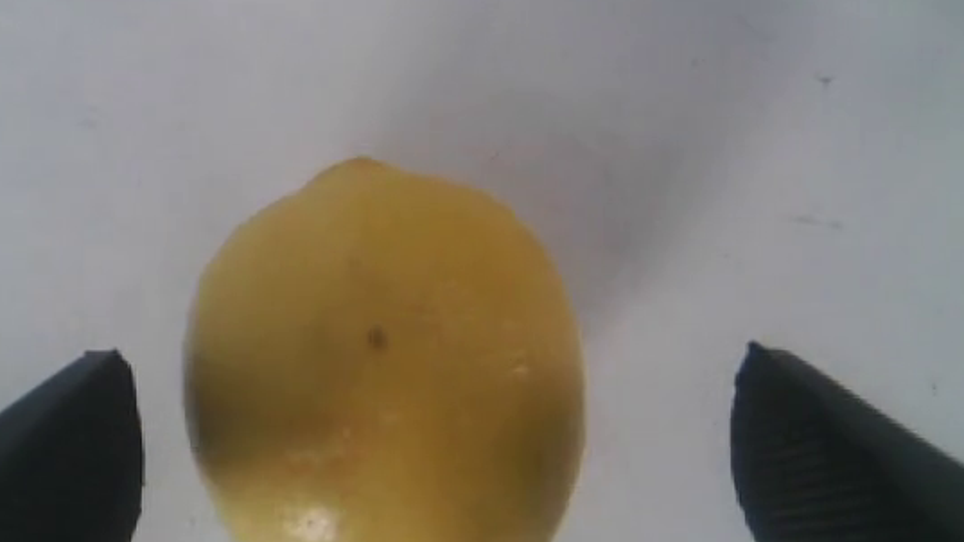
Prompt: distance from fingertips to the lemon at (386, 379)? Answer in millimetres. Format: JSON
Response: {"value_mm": 18}

